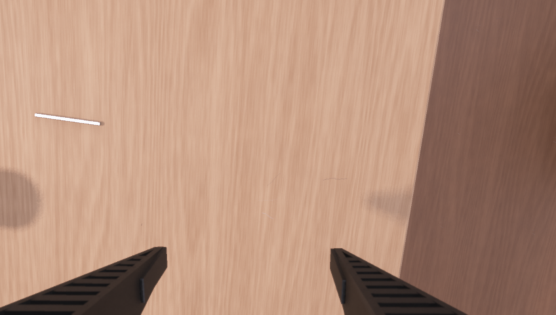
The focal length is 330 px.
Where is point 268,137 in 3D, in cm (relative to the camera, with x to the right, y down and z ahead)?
(-0.7, -1.4, 23.8)

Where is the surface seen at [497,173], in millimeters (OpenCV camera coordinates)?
(746, 55, 1120)

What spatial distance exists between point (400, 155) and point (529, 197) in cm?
119.3

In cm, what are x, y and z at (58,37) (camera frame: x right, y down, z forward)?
(-15.0, -8.2, 22.4)

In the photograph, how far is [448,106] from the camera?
3.538ft

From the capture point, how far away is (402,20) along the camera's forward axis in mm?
224

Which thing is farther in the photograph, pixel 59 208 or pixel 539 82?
pixel 539 82

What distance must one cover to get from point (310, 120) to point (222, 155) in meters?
0.069

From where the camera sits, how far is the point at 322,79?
9.09 inches

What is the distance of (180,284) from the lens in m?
0.258

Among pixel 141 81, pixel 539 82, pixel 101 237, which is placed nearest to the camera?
pixel 141 81

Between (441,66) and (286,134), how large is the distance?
1007 millimetres

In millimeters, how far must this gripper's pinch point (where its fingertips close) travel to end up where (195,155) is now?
125

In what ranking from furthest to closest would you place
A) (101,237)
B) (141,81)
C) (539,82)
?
(539,82)
(101,237)
(141,81)

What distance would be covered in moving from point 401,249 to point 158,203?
188 mm

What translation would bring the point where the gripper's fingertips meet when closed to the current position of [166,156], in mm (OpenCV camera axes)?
(-69, -41, 107)

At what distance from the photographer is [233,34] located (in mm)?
225

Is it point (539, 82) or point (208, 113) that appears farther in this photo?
point (539, 82)

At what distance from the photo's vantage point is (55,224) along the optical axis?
248 millimetres

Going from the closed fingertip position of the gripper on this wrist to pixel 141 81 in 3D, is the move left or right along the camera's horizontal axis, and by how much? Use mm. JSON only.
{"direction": "left", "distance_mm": 84}

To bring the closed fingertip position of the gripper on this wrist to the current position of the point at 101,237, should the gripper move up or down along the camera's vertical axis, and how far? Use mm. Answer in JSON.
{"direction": "down", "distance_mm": 21}

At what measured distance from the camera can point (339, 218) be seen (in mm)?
249

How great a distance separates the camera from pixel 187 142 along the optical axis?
238 millimetres

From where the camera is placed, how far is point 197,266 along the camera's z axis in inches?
10.04

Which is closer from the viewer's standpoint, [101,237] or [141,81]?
[141,81]

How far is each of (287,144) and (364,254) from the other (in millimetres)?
105

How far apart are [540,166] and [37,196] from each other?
1380 millimetres
